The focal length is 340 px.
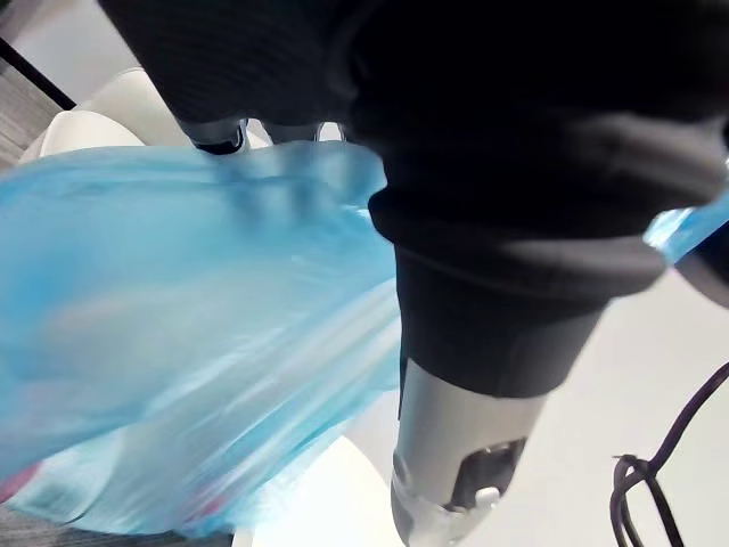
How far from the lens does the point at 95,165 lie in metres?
0.112

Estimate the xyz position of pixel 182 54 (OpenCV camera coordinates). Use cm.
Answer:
(-3.7, -4.5, 6.7)

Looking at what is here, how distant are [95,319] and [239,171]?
0.246ft

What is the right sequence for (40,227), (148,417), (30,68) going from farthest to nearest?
(30,68)
(148,417)
(40,227)

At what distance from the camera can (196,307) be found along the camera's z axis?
0.126m

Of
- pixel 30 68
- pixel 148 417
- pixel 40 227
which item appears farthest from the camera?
pixel 30 68

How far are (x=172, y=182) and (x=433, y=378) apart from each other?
0.099 meters

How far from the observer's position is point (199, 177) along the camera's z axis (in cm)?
10.8

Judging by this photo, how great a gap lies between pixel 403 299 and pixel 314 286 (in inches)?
2.61

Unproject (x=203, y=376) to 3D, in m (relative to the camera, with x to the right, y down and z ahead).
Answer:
(-0.066, 0.036, 0.134)

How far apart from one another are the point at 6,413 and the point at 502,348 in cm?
15.1

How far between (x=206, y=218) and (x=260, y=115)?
44mm

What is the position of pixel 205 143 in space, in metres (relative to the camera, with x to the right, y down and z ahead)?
(-0.055, -0.047, 0.114)

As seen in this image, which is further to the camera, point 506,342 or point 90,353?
point 90,353

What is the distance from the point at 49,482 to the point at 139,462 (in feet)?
0.094

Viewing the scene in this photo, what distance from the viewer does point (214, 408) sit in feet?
0.470

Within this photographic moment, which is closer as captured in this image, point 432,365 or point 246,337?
point 432,365

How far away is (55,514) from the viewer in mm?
130

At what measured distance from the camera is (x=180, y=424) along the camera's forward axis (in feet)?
0.457

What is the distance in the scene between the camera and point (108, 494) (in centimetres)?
13.8

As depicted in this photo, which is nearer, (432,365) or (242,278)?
(432,365)

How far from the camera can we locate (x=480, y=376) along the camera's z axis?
7.3cm

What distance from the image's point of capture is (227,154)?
10.7 cm
